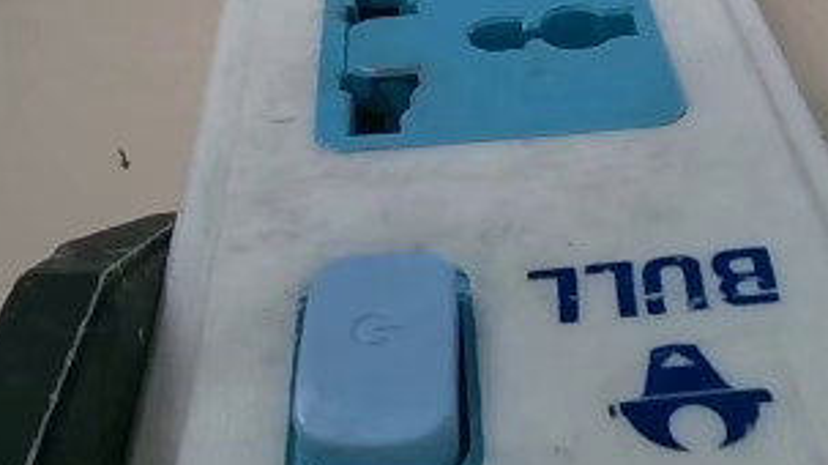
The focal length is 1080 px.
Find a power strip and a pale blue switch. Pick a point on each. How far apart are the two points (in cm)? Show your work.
Power strip: pixel (550, 408), depth ≈ 6.8 cm
Pale blue switch: pixel (378, 343), depth ≈ 7.0 cm
Offset in the image plane ≈ 1.2 cm
Depth offset = 7.0 - 6.8 = 0.2 cm
Total distance = sqrt(offset in the image plane^2 + depth offset^2) = sqrt(1.2^2 + 0.2^2) = 1.2 cm
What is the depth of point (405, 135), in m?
0.091
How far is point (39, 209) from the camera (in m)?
0.149
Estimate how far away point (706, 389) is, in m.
0.068
